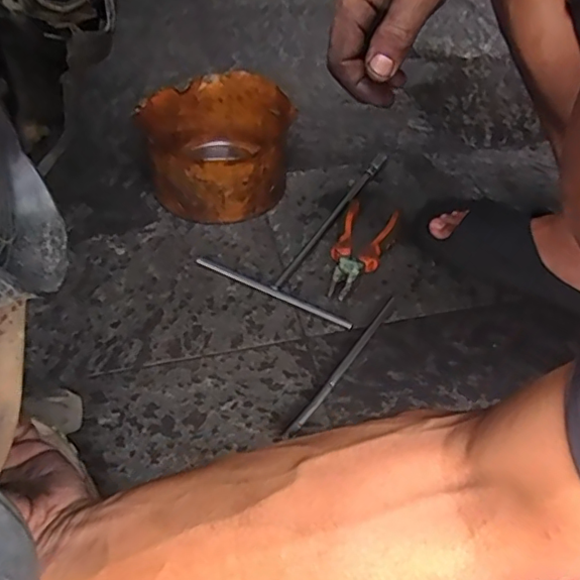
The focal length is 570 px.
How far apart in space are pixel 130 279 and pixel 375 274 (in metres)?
0.276

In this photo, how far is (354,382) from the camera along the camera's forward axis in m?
0.550

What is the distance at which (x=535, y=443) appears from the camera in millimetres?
200

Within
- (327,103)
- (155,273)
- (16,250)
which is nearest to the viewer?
(16,250)

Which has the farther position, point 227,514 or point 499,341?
point 499,341

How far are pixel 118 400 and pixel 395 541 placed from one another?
359 mm

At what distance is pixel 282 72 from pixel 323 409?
656 mm

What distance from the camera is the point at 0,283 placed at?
26.1 centimetres

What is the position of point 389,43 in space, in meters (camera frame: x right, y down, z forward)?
(0.064, -0.157, 0.361)

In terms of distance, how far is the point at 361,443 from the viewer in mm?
278

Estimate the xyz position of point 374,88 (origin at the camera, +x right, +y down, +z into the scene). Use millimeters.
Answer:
(58, -139, 390)

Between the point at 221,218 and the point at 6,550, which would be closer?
the point at 6,550

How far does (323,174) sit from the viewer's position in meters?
0.782

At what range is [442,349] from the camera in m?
0.575

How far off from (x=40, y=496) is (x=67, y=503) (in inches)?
0.60

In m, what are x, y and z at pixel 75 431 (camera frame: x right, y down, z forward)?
(-0.190, 0.125, 0.509)

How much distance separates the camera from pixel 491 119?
86.6cm

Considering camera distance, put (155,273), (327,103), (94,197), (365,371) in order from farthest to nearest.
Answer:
(327,103)
(94,197)
(155,273)
(365,371)

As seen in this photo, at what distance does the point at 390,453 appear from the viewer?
26.7cm

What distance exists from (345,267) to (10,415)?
38.6cm

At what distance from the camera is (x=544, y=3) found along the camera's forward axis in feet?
1.479

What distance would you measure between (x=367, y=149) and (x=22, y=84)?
0.487 meters

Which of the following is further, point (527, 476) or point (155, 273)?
point (155, 273)
